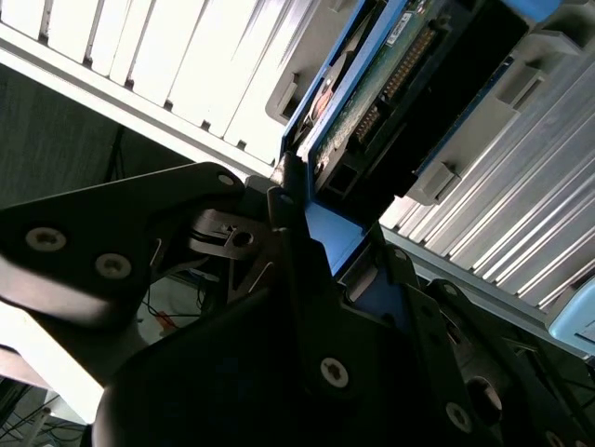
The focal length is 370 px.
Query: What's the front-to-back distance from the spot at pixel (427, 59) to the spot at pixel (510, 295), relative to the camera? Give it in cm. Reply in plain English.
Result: It's 37.2 centimeters farther away.
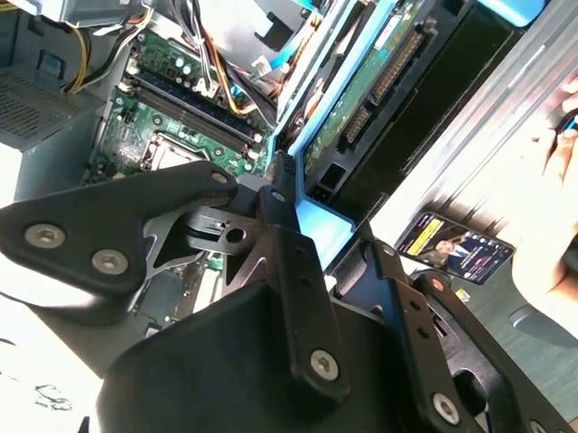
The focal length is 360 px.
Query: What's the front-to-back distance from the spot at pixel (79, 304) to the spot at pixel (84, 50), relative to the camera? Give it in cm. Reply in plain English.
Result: It's 27.2 centimeters farther away.
